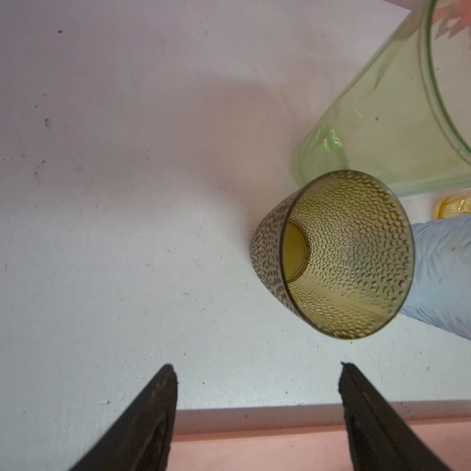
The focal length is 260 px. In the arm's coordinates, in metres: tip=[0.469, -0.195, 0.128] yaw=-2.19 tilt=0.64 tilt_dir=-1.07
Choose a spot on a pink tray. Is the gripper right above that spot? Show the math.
Pink tray: at (466, 442)
Where the gripper would land: (209, 318)
Error right in the picture ≈ 0.260 m
Error up in the picture ≈ -0.131 m
Picture right, in the arm's axes = (cos(yaw), sin(yaw)) = (cos(-2.19), sin(-2.19)) = (-0.580, -0.814)
Picture up, in the arm's axes = (-sin(yaw), cos(yaw)) = (0.814, -0.580)
Move = error right × picture right + error up × picture up = 0.260 × (-0.580, -0.814) + (-0.131) × (0.814, -0.580) = (-0.257, -0.136) m
Target = tip + move = (0.469, -0.195) + (-0.257, -0.136) = (0.212, -0.331) m
Length of the move = √((-0.257)² + (-0.136)²) = 0.291 m
Lined up (within 0.02 m)? 0.291 ≥ 0.02, so no
